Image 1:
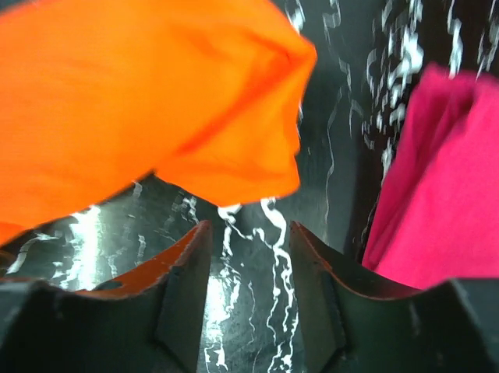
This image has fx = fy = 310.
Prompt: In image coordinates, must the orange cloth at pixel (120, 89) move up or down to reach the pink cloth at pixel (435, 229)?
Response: Down.

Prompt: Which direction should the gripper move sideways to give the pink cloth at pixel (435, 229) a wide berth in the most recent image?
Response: Left.

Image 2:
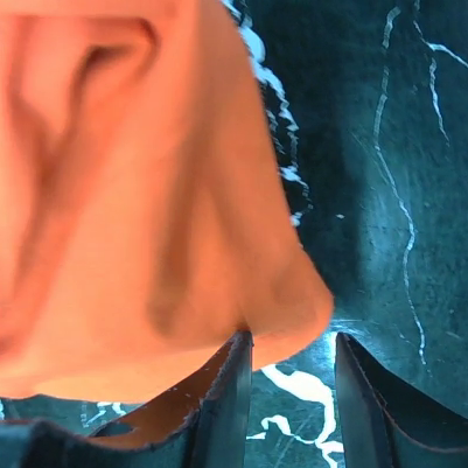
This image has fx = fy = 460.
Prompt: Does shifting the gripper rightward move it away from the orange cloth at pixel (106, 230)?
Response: Yep.

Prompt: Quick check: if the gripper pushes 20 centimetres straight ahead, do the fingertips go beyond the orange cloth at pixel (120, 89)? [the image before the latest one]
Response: Yep.

